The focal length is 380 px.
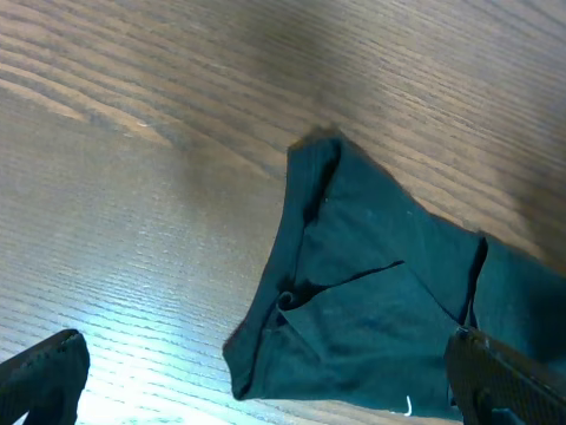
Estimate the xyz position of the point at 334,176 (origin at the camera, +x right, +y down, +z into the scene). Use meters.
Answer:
(0.039, -0.028, 0.296)

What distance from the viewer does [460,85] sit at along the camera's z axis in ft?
1.074

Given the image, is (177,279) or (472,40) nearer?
(177,279)

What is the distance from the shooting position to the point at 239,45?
28.8cm

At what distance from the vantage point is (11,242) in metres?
0.246

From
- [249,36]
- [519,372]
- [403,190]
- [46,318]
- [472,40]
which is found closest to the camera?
[519,372]

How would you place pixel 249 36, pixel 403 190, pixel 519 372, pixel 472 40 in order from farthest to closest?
pixel 472 40 → pixel 403 190 → pixel 249 36 → pixel 519 372

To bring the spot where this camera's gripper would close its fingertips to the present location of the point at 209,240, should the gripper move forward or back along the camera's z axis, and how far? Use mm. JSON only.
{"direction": "forward", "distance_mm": 179}

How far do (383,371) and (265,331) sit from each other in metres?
0.099

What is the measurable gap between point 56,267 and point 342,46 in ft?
0.878

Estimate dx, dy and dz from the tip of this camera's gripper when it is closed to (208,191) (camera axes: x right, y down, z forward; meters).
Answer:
(-0.050, -0.049, 0.181)

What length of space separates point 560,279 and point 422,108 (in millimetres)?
192

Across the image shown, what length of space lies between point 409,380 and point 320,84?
0.793ft

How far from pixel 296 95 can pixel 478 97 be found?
16.0 centimetres

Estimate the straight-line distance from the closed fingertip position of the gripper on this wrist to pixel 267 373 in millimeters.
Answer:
200

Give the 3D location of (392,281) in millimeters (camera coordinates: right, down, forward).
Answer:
(85, 54, 303)

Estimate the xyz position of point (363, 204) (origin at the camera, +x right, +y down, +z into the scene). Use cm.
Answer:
(6.3, -0.6, 30.1)

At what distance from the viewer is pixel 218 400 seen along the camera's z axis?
0.885 feet

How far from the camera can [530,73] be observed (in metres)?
0.344

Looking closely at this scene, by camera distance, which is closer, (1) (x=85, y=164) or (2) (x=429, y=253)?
(1) (x=85, y=164)

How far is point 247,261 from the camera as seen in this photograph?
0.280 metres

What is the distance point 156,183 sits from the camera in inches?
10.57

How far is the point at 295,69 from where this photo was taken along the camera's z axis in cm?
29.6

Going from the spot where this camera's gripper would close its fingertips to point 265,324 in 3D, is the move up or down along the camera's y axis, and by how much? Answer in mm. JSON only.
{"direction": "down", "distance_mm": 48}

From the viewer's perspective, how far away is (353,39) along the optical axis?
1.011 ft

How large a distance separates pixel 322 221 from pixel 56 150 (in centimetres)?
19.5

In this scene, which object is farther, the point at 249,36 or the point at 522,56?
the point at 522,56
